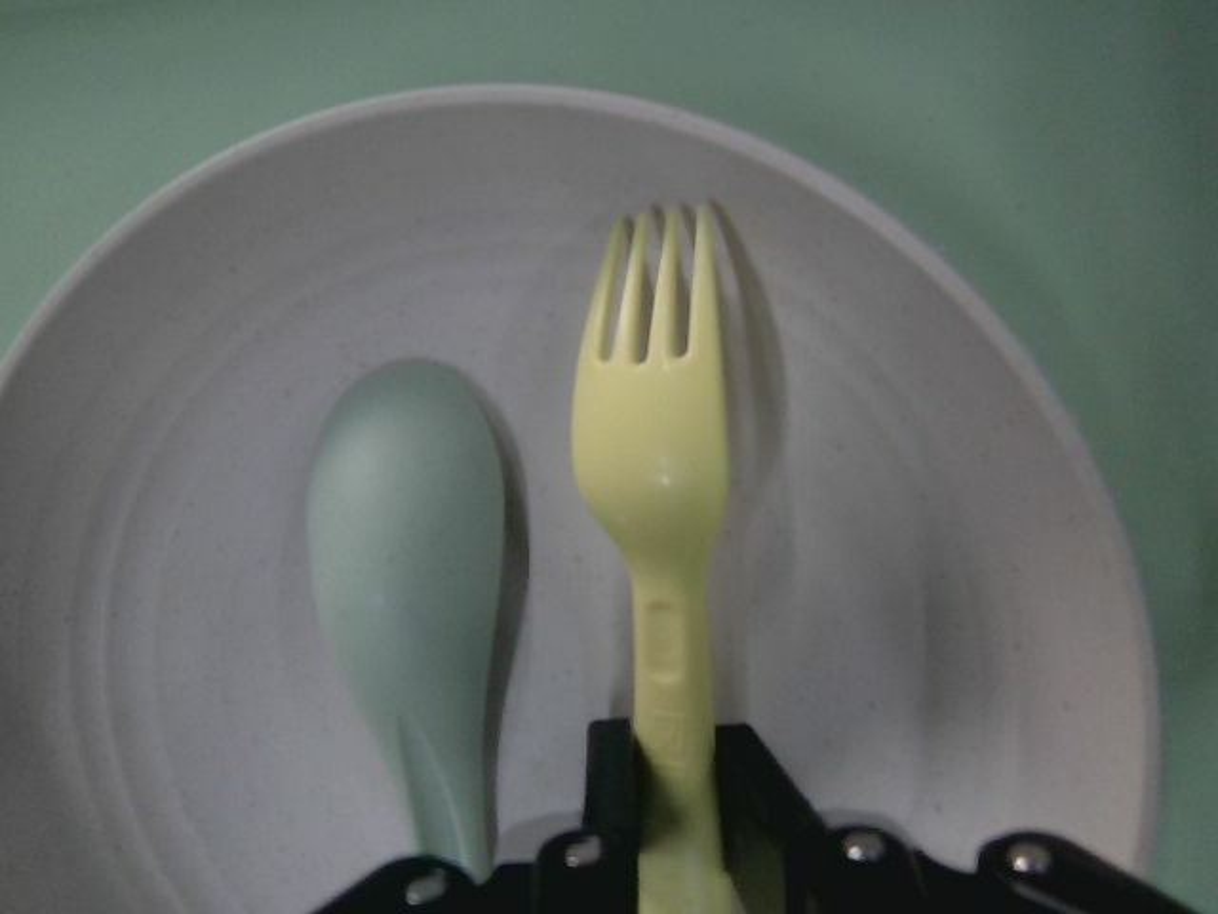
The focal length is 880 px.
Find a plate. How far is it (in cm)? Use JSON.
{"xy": [933, 642], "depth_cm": 15.0}
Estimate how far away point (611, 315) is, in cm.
15.0
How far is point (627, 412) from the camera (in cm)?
14.6
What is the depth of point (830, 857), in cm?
11.4
